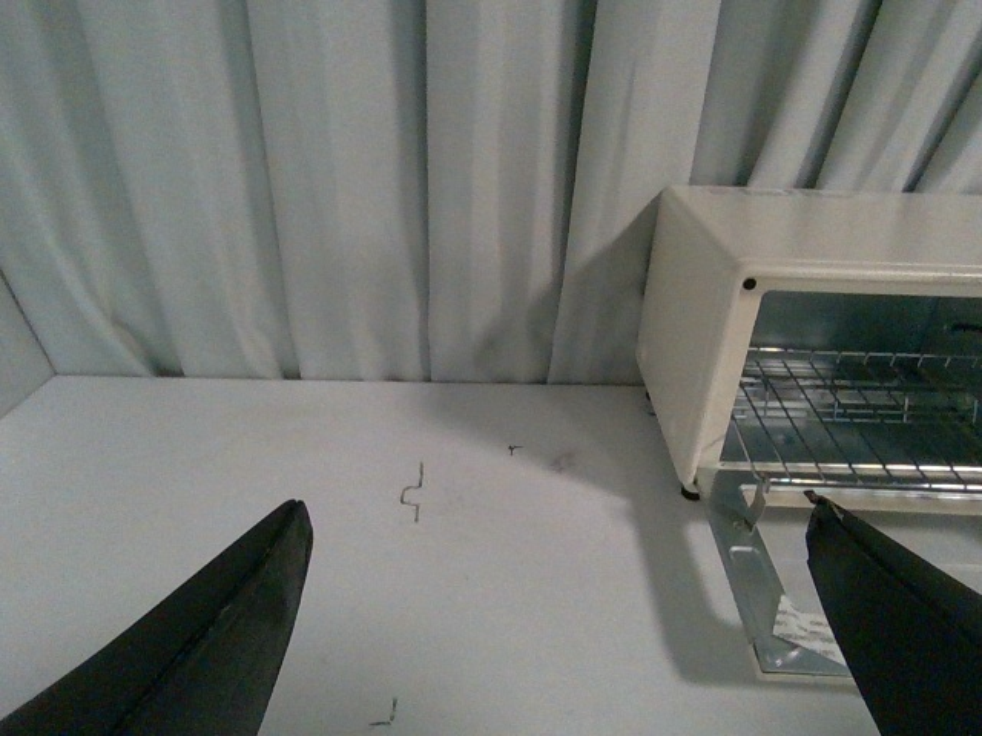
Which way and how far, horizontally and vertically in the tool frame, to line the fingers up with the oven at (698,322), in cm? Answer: right by 13.6 centimetres / down by 11.0 centimetres
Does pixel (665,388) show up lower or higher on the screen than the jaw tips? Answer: higher
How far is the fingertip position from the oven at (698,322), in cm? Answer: ~35.5 centimetres
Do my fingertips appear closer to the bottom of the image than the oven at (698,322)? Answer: yes
